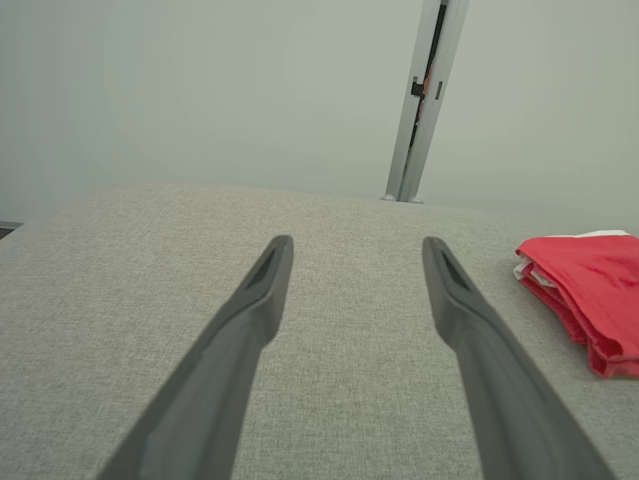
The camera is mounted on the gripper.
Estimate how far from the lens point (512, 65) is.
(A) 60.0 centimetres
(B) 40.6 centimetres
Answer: (A) 60.0 centimetres
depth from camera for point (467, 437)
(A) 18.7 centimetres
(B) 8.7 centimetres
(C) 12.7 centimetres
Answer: (A) 18.7 centimetres
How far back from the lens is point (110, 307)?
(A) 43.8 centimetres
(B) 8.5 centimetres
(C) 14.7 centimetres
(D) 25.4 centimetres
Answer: (D) 25.4 centimetres
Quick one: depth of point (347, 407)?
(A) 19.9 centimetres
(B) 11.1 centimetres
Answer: (A) 19.9 centimetres
